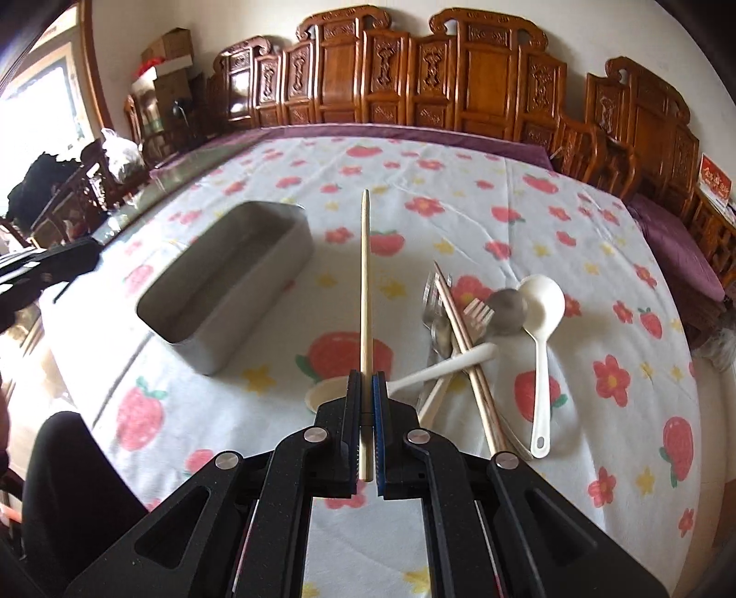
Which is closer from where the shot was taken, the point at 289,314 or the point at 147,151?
the point at 289,314

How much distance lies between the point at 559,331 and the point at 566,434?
108mm

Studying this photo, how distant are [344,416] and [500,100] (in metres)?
1.32

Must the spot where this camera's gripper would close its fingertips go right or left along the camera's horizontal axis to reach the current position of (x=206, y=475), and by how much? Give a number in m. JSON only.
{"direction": "left", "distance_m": 0.044}

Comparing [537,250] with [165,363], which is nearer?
[165,363]

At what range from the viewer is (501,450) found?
0.17 metres

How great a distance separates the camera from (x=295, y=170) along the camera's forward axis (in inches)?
20.29

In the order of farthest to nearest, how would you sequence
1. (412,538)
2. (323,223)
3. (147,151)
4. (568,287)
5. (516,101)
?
1. (147,151)
2. (516,101)
3. (323,223)
4. (568,287)
5. (412,538)

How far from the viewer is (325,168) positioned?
50.5cm

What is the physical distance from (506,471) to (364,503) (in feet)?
0.47

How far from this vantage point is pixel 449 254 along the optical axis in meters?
0.32

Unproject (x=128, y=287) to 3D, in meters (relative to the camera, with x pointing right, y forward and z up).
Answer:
(-0.385, 0.336, 0.037)

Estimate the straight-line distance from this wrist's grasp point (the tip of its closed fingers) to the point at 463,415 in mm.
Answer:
112

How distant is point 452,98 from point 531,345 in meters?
1.20

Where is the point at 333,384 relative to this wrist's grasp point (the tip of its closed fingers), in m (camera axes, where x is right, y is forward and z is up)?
(-0.028, 0.093, -0.023)

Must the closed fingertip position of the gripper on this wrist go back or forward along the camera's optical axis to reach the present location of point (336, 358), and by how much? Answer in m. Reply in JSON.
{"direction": "forward", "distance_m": 0.113}

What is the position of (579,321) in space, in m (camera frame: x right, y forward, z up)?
(0.231, 0.244, -0.012)

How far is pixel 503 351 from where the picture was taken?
233mm

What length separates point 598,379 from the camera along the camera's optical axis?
0.655 ft

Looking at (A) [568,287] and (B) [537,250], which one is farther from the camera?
(B) [537,250]

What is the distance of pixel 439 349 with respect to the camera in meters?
0.23

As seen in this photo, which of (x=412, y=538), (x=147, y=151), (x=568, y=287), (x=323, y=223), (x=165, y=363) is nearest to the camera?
(x=412, y=538)

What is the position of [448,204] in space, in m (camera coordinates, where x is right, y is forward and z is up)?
(0.122, 0.390, 0.157)

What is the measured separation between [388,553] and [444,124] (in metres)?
1.36

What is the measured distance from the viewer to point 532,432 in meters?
0.17

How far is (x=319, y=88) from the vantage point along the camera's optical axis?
1105mm

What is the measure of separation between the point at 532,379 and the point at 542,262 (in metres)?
0.17
